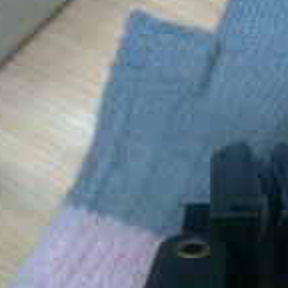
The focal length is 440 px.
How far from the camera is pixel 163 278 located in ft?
0.205

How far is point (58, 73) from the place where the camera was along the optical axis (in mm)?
295

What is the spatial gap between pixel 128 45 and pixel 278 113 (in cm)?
5.4

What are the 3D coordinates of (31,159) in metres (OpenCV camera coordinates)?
(-0.063, 0.009, 0.261)

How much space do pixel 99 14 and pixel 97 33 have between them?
0.018 meters

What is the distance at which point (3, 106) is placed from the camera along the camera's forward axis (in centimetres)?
28.7

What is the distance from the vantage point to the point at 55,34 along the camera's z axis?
31.5 cm

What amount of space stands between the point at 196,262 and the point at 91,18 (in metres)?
0.278

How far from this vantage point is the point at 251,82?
11.0 centimetres

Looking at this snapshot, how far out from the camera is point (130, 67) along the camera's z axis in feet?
0.431

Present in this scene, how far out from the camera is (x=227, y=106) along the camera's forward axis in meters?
0.109

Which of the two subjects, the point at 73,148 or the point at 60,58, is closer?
the point at 73,148

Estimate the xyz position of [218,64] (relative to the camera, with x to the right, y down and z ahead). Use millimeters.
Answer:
(20, -21, 116)

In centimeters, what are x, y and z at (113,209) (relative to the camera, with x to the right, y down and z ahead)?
(-0.8, 1.7, 11.4)

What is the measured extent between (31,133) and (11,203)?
0.150 feet

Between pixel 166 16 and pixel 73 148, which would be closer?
pixel 73 148

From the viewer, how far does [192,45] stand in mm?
123

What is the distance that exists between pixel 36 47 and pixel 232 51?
22.0 centimetres

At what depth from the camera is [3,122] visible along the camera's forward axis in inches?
11.02

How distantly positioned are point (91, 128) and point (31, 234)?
0.228ft
